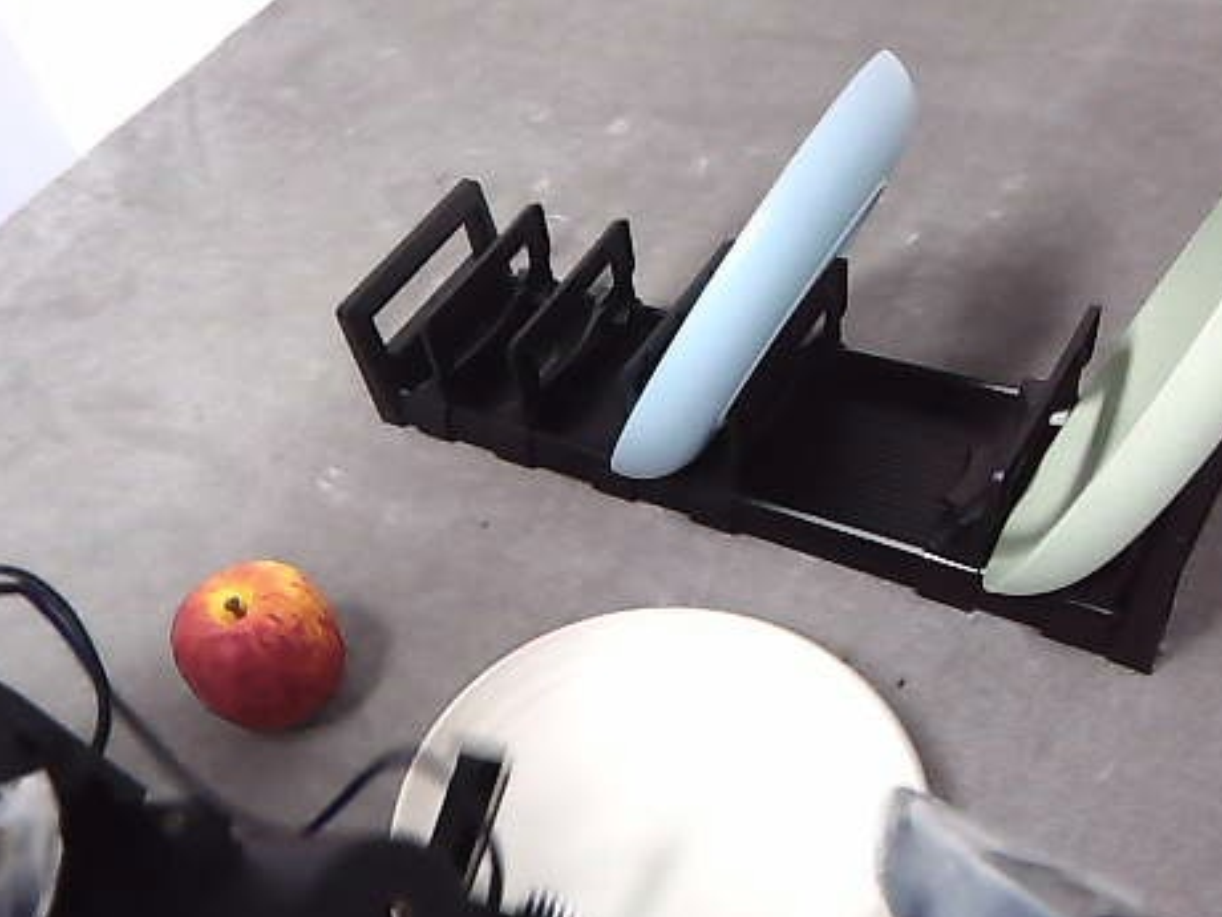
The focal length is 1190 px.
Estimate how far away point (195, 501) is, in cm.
66.9
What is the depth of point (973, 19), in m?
0.755
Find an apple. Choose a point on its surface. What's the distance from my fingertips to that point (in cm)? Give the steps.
Where the fingertips would meet: at (474, 820), depth ≈ 13.4 cm
Apple: at (256, 639), depth ≈ 51.0 cm
Ahead = object depth - fingertip depth = 51.0 - 13.4 = 37.6 cm
Right of the fingertips ≈ -9.3 cm
Down from the fingertips ≈ -0.4 cm
Distance = sqrt(ahead^2 + right^2 + down^2) = sqrt(37.6^2 + (-9.3)^2 + (-0.4)^2) = 38.7 cm
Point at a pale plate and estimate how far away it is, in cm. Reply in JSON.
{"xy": [705, 766], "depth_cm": 48.6}
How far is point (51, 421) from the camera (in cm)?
75.0
